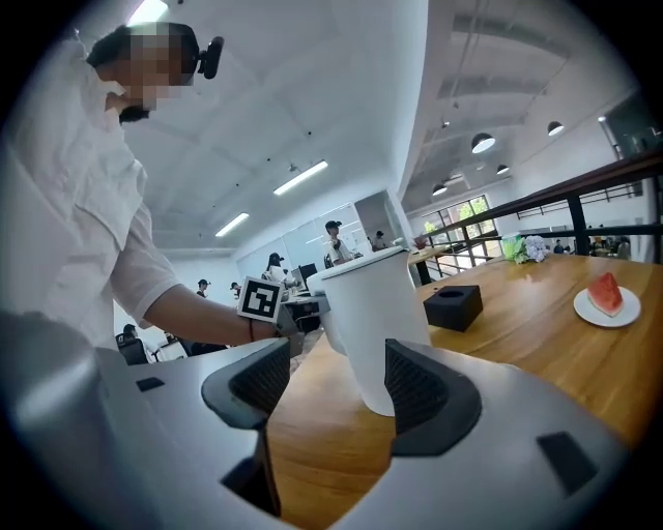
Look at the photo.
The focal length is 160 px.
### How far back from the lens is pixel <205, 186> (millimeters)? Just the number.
2883

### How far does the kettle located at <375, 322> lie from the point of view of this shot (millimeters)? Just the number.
178

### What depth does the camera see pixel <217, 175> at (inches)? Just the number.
108

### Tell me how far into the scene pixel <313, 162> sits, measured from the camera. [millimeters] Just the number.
3517

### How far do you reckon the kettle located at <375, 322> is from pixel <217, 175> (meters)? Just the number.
4.21

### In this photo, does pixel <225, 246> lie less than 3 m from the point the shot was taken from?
nope

